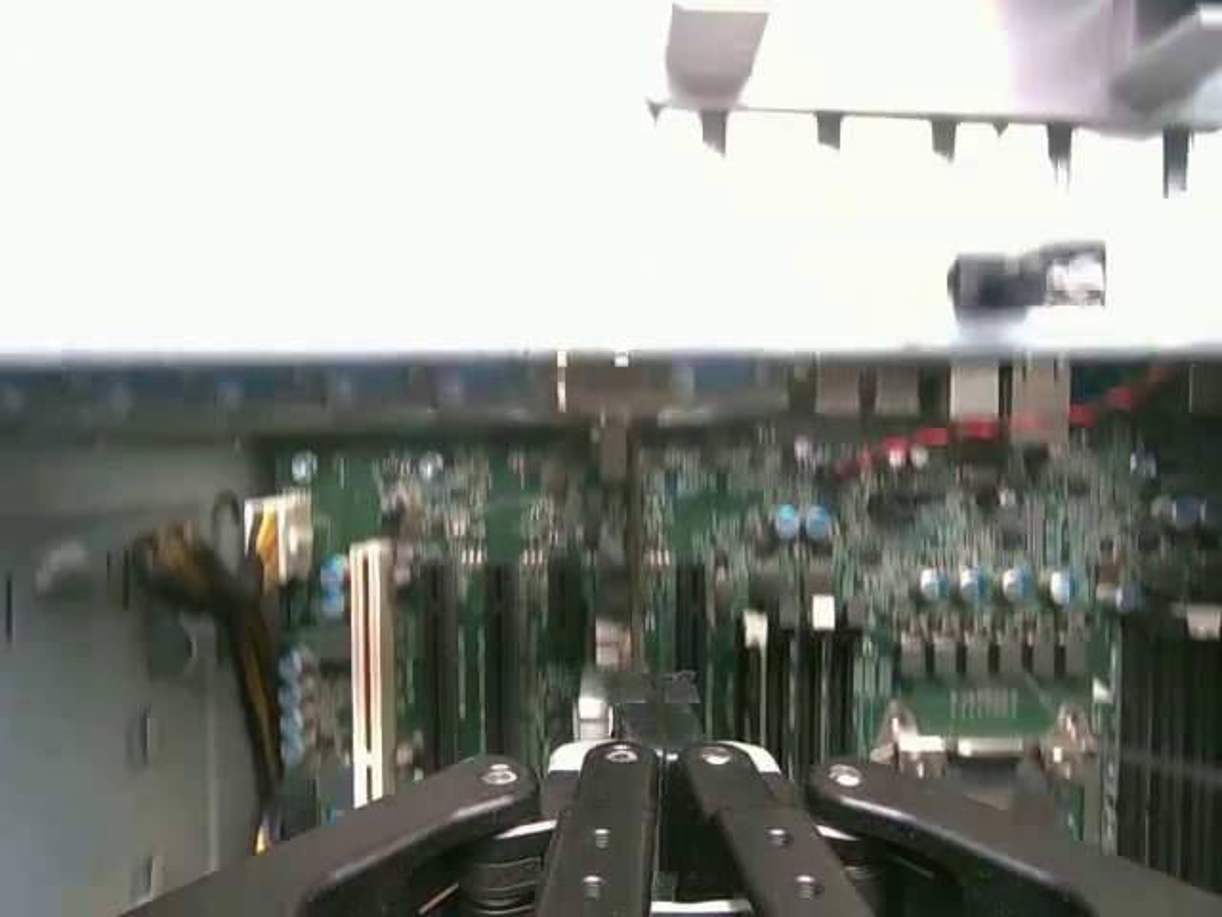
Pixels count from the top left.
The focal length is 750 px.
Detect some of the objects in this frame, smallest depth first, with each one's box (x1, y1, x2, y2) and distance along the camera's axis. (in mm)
1. small black plastic part: [680, 743, 871, 917], 80 mm
2. small black plastic part: [535, 741, 661, 917], 81 mm
3. small black plastic part: [806, 758, 1222, 917], 83 mm
4. small black plastic part: [126, 757, 538, 917], 84 mm
5. small black plastic part: [947, 241, 1106, 315], 92 mm
6. black yellow cable bundle: [132, 493, 283, 852], 179 mm
7. small black plastic part: [674, 564, 708, 697], 237 mm
8. green circuit board: [275, 416, 1222, 848], 237 mm
9. red cable: [836, 365, 1170, 474], 239 mm
10. small black plastic part: [790, 629, 825, 774], 241 mm
11. small black plastic part: [422, 560, 466, 768], 241 mm
12. small black plastic part: [483, 564, 521, 757], 245 mm

